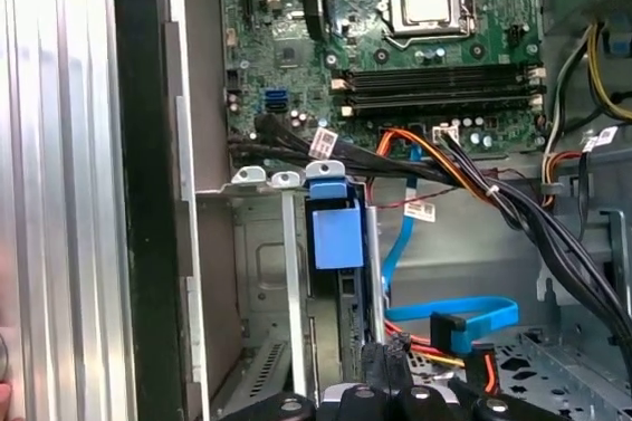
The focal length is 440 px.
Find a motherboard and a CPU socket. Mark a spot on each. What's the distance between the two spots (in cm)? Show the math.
Motherboard: pixel (369, 25), depth ≈ 34.0 cm
CPU socket: pixel (428, 6), depth ≈ 33.7 cm
Difference in the image plane ≈ 4.7 cm
Depth difference = 34.0 − 33.7 = 0.3 cm
Total distance = √(difference in the image plane² + depth difference²) = √(4.7² + 0.3²) = 4.7 cm
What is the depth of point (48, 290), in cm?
35.1
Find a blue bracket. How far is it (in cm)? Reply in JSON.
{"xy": [497, 312], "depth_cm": 18.4}
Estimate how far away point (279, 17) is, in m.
0.34
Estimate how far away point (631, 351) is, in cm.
22.0
